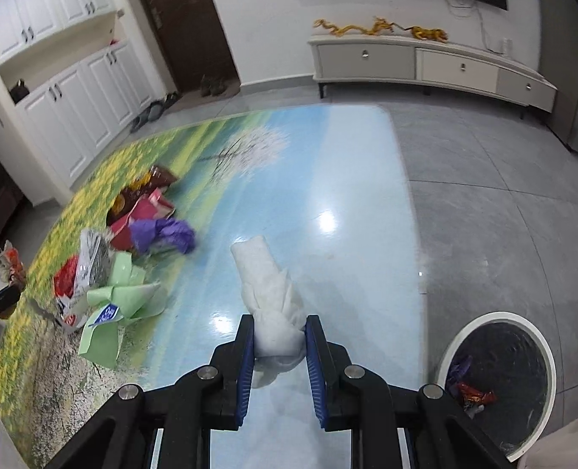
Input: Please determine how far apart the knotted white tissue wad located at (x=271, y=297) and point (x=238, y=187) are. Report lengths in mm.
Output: 183 mm
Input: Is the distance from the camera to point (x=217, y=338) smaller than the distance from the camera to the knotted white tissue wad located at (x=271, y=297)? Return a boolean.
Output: false
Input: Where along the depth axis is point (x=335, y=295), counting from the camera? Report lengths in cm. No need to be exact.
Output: 18 cm
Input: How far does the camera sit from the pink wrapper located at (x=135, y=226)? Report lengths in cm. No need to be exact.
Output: 22 cm
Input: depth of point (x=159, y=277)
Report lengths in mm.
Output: 221 mm
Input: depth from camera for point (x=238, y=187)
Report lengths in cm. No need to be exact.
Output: 28 cm
